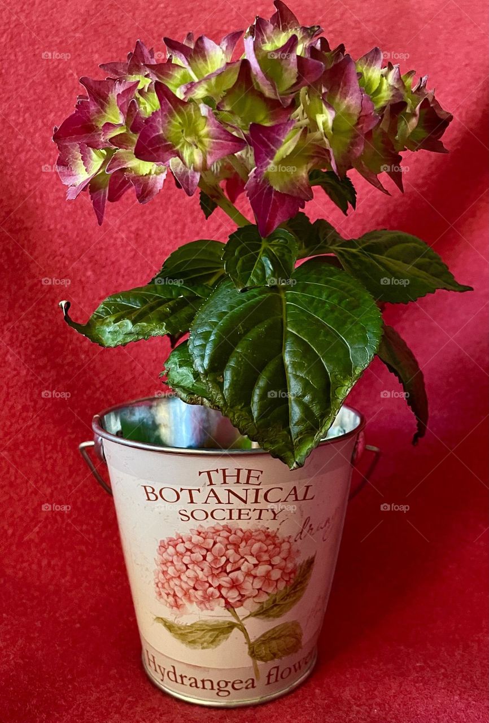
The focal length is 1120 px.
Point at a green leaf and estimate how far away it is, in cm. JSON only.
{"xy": [285, 354], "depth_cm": 48.0}
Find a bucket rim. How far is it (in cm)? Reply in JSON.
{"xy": [202, 449], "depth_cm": 52.4}
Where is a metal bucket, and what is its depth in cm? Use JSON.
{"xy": [223, 545], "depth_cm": 54.1}
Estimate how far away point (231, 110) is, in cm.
48.7
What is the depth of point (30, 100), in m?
0.67
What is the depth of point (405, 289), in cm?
54.3
